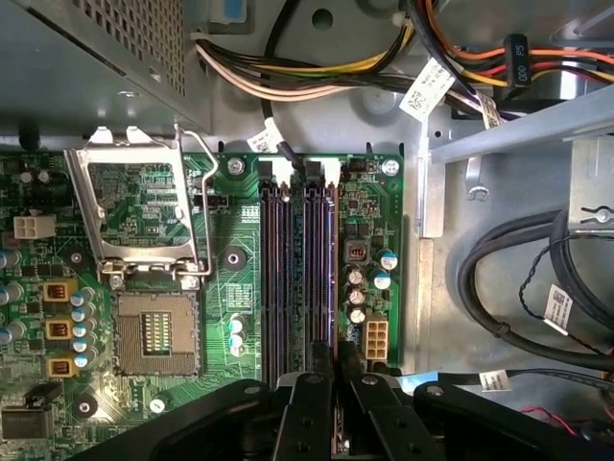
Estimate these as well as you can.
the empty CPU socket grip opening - 3.9 cm.
